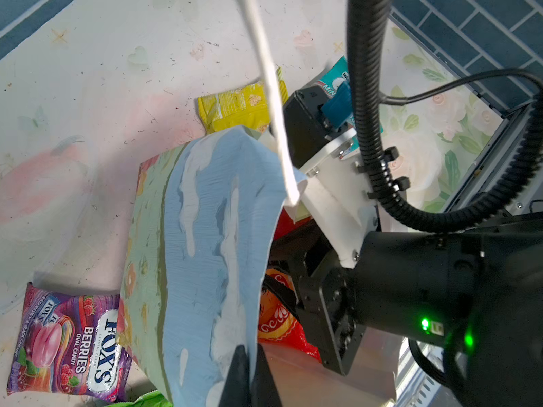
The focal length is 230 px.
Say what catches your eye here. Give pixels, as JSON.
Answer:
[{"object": "orange-red packs", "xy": [277, 324]}]

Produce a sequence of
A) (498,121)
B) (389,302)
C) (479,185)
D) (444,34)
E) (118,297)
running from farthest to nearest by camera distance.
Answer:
(444,34)
(498,121)
(479,185)
(118,297)
(389,302)

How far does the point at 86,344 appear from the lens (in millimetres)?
265

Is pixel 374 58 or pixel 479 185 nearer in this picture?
pixel 374 58

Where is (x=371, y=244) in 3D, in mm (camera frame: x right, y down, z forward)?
(57, 23, 138)

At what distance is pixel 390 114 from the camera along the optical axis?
0.46m

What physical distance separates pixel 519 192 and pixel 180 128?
393mm

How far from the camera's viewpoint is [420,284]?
0.11 meters

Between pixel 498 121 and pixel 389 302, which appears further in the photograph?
pixel 498 121

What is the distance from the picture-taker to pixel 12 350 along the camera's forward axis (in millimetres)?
270

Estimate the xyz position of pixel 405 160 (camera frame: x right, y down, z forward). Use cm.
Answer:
(23.3, -6.8, 44.2)

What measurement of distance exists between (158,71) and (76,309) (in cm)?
37.3

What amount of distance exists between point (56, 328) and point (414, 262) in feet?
1.32

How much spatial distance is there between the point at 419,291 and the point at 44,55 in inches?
23.17

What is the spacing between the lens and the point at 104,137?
1.168ft

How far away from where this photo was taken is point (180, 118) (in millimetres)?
385

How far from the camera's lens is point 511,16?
0.46 m

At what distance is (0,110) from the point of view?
33.6cm
